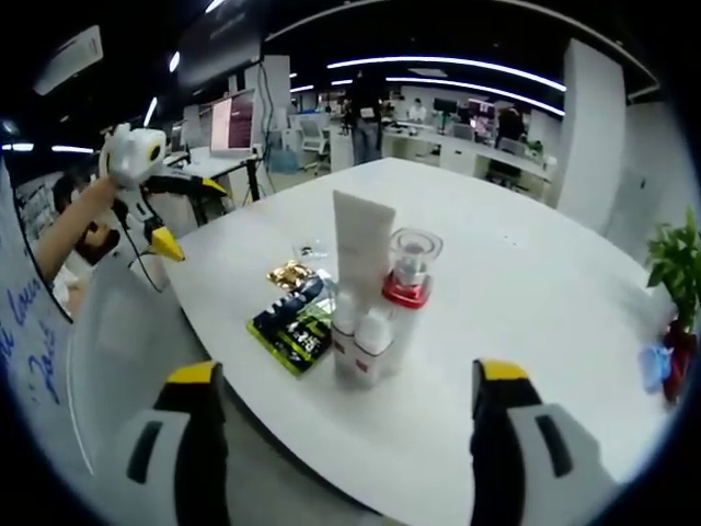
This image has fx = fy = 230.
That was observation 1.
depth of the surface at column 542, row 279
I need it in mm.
357 mm

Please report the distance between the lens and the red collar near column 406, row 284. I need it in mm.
173 mm

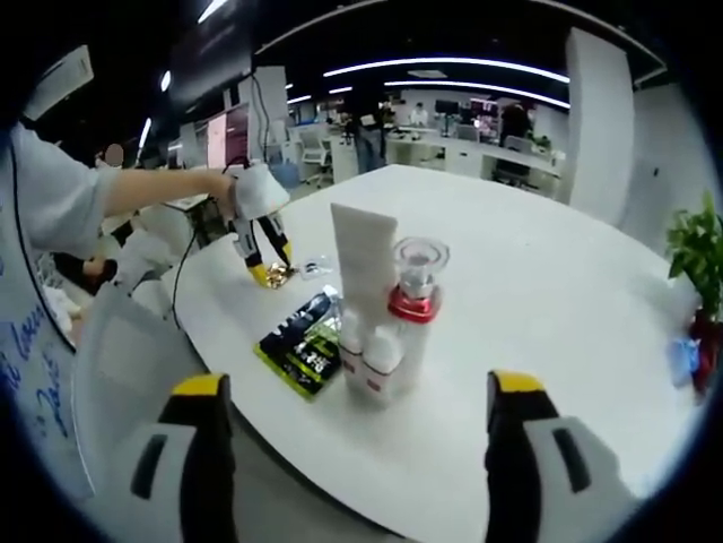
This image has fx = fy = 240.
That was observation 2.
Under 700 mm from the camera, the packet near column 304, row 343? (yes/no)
Yes

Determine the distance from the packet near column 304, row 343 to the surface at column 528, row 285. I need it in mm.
389 mm

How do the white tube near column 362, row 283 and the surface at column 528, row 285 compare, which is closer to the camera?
The white tube near column 362, row 283

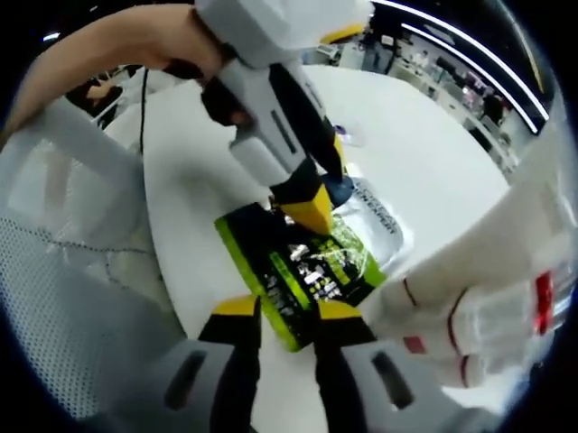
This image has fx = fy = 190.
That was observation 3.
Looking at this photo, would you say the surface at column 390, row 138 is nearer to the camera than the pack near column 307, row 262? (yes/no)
No

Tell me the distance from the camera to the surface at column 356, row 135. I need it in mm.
243 mm

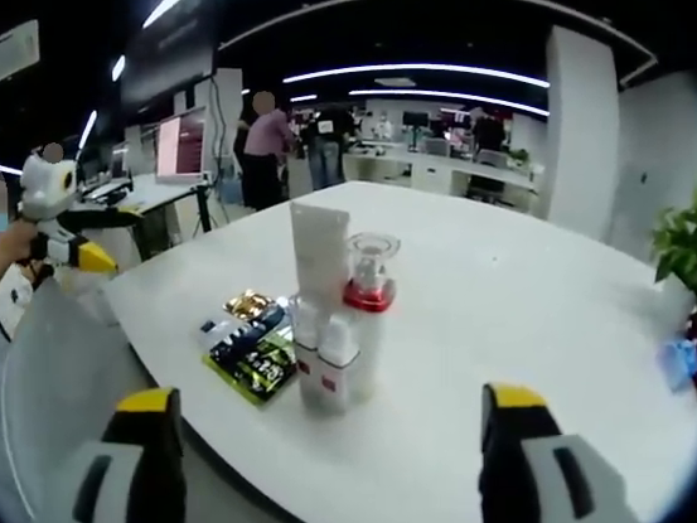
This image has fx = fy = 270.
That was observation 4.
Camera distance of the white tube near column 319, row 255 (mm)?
211 mm

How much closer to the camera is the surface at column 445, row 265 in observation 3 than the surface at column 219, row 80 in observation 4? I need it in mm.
3310 mm

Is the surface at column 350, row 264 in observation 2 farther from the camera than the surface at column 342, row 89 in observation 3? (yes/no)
No

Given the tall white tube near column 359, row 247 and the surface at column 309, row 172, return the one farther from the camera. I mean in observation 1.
The surface at column 309, row 172

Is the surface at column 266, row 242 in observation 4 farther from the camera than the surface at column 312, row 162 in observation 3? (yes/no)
Yes

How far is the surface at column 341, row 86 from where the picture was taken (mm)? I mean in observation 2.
3823 mm

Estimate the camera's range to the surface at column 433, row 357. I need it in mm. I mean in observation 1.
255 mm

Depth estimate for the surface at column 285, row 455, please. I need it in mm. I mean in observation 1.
165 mm

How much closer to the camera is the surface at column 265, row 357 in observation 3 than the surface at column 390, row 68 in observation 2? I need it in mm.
3444 mm

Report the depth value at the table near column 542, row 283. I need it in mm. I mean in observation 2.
354 mm

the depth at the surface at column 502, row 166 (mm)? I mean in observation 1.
2458 mm

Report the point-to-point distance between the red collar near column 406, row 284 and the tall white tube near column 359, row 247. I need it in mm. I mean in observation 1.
48 mm

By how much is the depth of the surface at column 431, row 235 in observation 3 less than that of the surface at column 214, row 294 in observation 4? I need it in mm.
241 mm

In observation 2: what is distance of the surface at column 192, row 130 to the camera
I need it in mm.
3096 mm

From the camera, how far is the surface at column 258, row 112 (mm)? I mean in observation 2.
3139 mm

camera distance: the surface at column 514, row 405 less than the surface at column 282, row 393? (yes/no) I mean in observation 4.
Yes

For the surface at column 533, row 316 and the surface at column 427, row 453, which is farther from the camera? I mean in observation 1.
The surface at column 533, row 316

